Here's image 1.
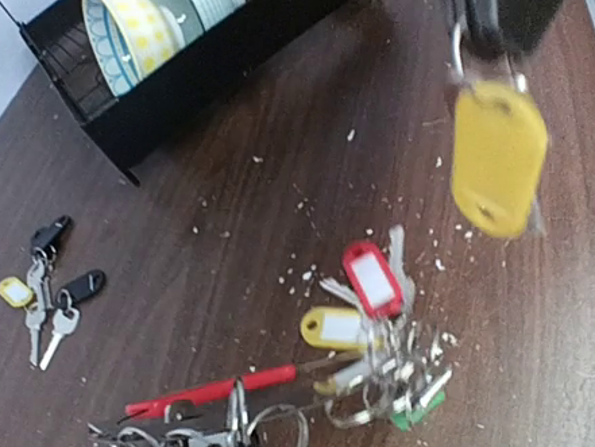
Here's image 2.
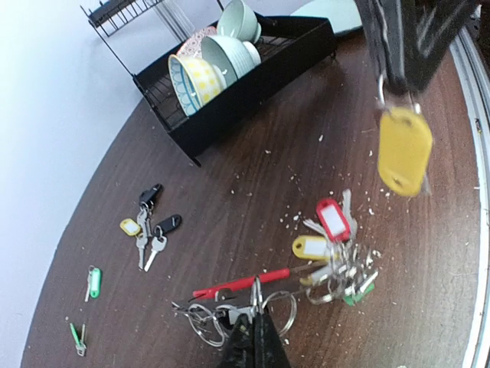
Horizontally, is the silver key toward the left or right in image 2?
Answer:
left
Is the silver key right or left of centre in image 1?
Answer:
left
